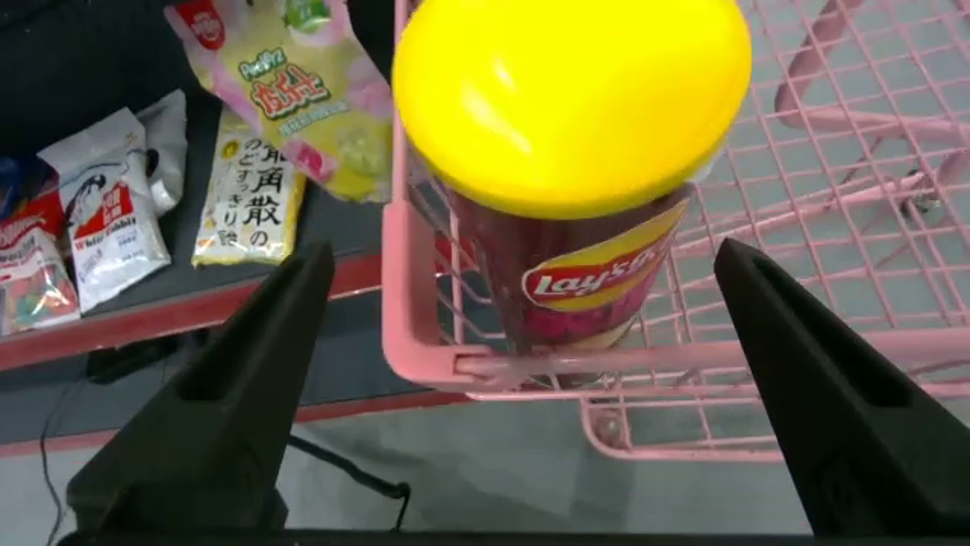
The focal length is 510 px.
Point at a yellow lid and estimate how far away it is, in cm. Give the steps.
Location: (567, 97)
Edge pixels: (399, 109), (737, 109)
Apparent span = 737 - 399 = 338 px
Physical span ≈ 6.2 cm
Depth = focal length * physical span / apparent span = 510 * 6.2 / 338 = 9.4 cm
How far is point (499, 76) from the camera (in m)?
0.091
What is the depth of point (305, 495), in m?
0.929
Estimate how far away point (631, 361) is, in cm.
17.2
